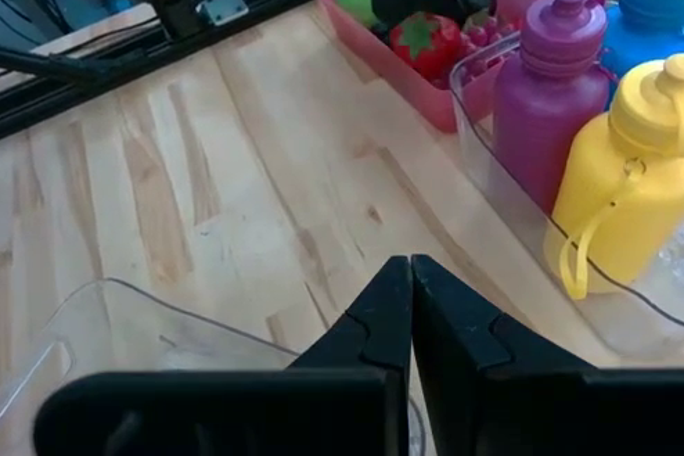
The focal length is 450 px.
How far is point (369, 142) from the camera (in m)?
0.474
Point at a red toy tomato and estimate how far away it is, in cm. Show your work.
Location: (424, 38)
Edge pixels: (408, 62), (451, 19)
Size in the image = sqrt((451 - 408)^2 + (62 - 19)^2) = 61 px
Real size ≈ 5.6 cm
Distance from the camera = focal length * real size / size in the image = 450 * 5.6 / 61 = 41.3 cm
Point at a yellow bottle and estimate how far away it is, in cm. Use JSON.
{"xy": [640, 160], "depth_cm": 23.5}
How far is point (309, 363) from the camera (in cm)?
6.0
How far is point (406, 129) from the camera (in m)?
0.476
